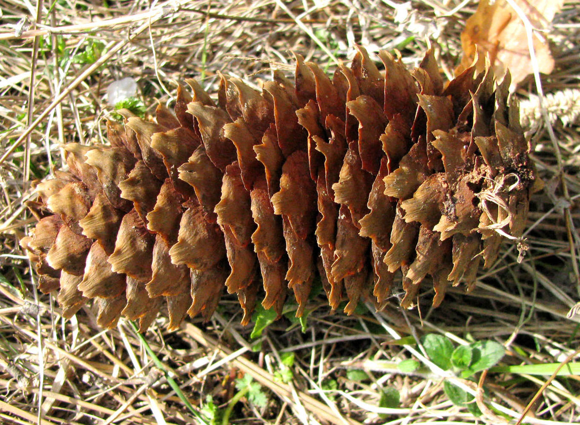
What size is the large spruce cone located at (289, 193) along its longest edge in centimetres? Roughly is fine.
10 cm.
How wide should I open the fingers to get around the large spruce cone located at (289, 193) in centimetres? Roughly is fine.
4 cm.
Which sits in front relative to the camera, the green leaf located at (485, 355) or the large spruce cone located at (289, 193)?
The large spruce cone.
